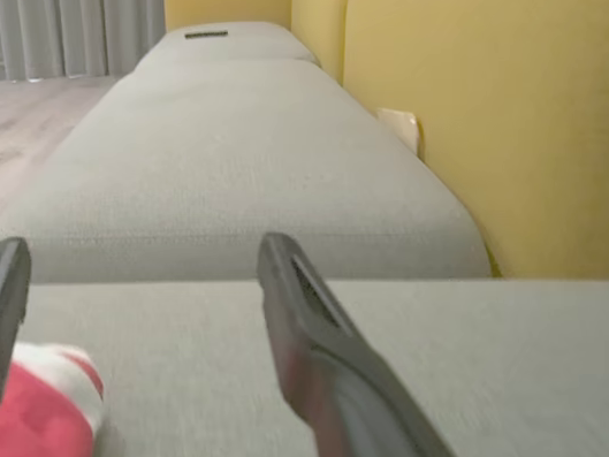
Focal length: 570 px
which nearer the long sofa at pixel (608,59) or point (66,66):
The long sofa at pixel (608,59)
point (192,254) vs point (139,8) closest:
Point (192,254)
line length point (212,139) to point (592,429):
23.0 in
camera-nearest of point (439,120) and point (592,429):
Point (592,429)
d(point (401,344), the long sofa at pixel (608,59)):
13.0 in
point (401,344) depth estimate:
14.4 in
